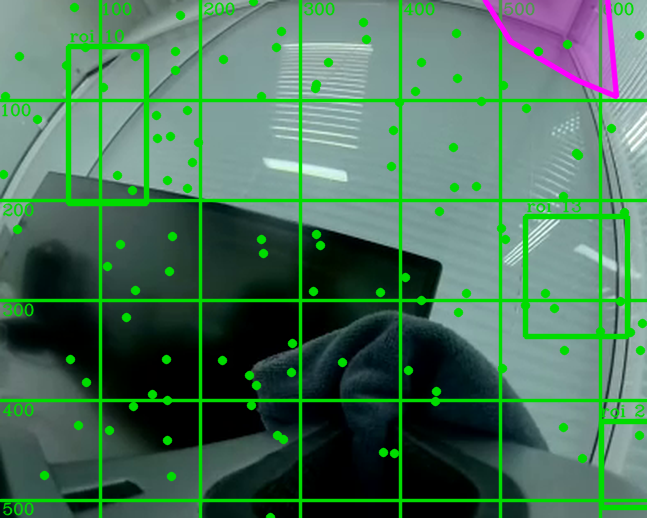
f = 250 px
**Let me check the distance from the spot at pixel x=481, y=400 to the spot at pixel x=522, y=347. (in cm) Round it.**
26

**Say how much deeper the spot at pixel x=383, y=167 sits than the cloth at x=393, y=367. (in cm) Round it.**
30

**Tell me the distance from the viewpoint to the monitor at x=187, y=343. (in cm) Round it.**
14

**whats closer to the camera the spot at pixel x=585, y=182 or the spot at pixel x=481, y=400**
spot at pixel x=481, y=400

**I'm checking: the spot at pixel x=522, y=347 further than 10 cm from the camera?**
yes

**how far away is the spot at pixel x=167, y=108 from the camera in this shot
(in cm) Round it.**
66

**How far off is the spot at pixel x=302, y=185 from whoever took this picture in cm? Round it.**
41

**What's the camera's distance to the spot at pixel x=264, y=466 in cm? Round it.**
6

